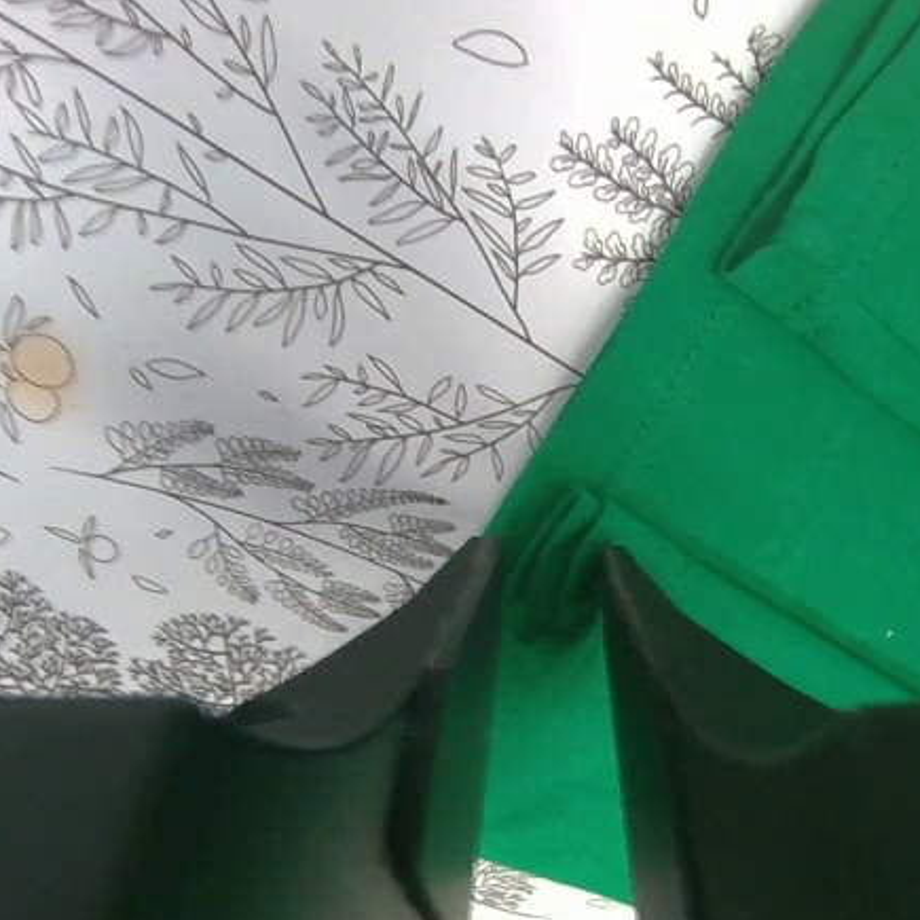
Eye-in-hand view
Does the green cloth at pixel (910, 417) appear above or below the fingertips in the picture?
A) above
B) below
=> A
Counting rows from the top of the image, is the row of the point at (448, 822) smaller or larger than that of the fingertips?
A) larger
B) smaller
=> A
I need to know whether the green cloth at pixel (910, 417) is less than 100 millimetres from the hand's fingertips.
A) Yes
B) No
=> A
